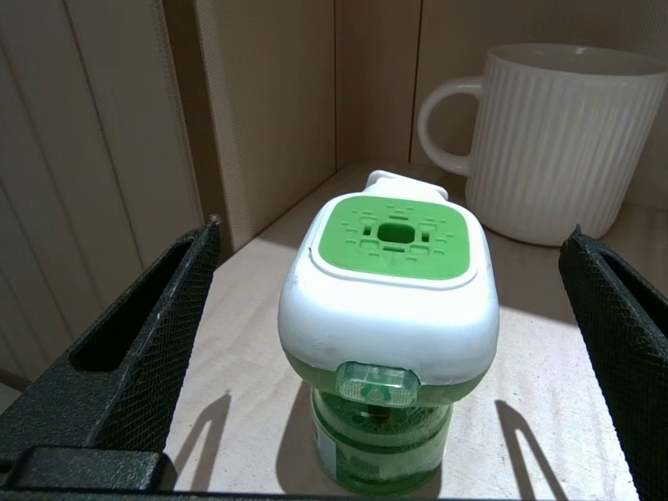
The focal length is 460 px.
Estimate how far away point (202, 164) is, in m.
0.225
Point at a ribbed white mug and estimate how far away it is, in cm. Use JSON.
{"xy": [568, 96], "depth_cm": 21.5}
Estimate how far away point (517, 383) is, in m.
0.178
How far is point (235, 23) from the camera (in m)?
0.205
